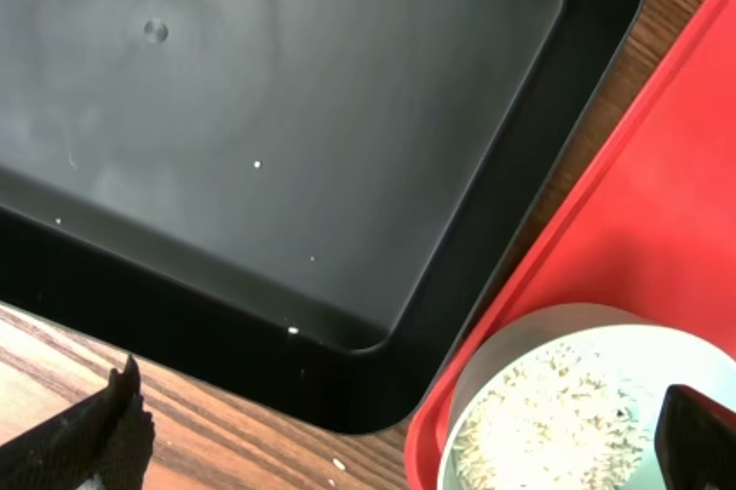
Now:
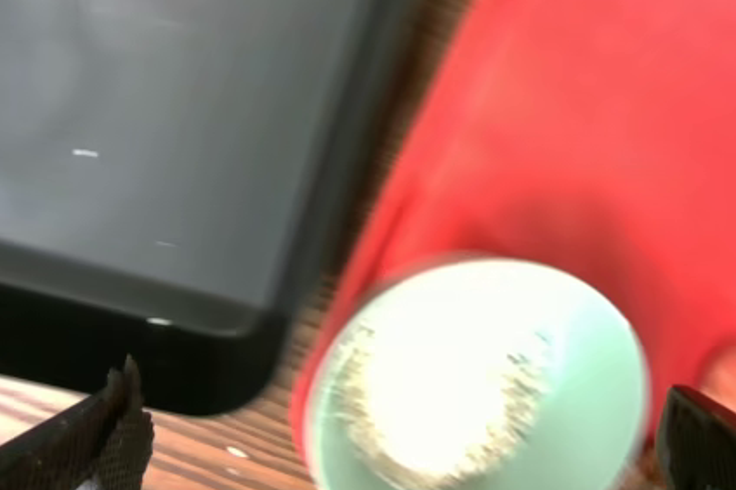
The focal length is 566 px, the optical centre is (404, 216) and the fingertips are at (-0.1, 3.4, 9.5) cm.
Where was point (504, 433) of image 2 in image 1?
[603, 487]
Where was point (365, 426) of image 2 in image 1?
[476, 461]
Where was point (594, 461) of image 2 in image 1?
out of view
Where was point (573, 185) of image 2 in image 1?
[712, 250]
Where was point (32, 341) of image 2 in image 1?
[182, 335]
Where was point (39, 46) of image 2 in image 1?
[233, 60]
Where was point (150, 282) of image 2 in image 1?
[289, 292]
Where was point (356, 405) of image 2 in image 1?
[471, 440]
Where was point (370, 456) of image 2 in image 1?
out of view
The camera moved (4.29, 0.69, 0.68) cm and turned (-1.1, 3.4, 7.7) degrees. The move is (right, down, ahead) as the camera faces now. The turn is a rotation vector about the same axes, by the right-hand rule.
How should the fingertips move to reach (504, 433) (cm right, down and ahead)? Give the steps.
In image 1: (603, 487)
Lens distortion: small
Corrected for the turn = (603, 487) rotated by (1.1, -3.4, -7.7) degrees = (597, 443)
Shift in x = 597 - 504 = 93 px
Pixels from centre = 597 - 404 = 193 px
Depth = (focal length * move right - pixels from centre * move ahead) / shift = (566 * 4.29 - 193 * 0.68) / 93 = (2428.14 - 131.24) / 93 = 2296.9 / 93 = 24.7 cm
Right of the camera = (x - centre x) * depth / focal length = (504 - 404) * 24.7 / 566 = 4.4 cm
Down from the camera = (y - centre y) * depth / focal length = (433 - 216) * 24.7 / 566 = 9.5 cm
From the fingertips = (right, down, depth) - fingertips = (4.4, 9.5, 24.7) - (-0.1, 3.4, 9.5) = (4.5, 6.1, 15.2) cm
Between the fingers? no
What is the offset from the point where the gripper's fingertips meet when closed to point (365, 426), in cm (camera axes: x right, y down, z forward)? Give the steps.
In image 1: (476, 461)
Lens distortion: small
Corrected for the turn = (476, 461) rotated by (1.1, -3.4, -7.7) degrees = (473, 437)
Shift in x = 473 - 365 = 108 px
Pixels from centre = 473 - 404 = 69 px
Depth = (focal length * move right - pixels from centre * move ahead) / shift = (566 * 4.29 - 69 * 0.68) / 108 = (2428.14 - 46.92) / 108 = 2381.22 / 108 = 22.0 cm
Right of the camera = (x - centre x) * depth / focal length = (365 - 404) * 22.0 / 566 = -1.5 cm
Down from the camera = (y - centre y) * depth / focal length = (426 - 216) * 22.0 / 566 = 8.2 cm
From the fingertips = (right, down, depth) - fingertips = (-1.5, 8.2, 22.0) - (-0.1, 3.4, 9.5) = (-1.4, 4.8, 12.5) cm
Between the fingers? no
